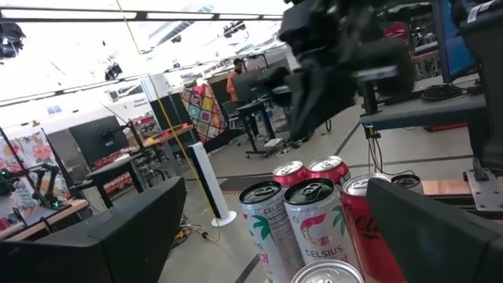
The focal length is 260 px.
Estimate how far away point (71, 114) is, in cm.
417.9
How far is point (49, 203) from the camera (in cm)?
239.2
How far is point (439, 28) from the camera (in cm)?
71.6
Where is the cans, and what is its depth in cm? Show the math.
Location: (322, 220)
Endpoints: (295, 234), (344, 222)
Apparent size = √((344 − 295)² + (234 − 222)²) = 50 px
True size ≈ 5.0 cm
Distance = focal length × true size ÷ apparent size = 260 × 5.0 ÷ 50 = 26.0 cm
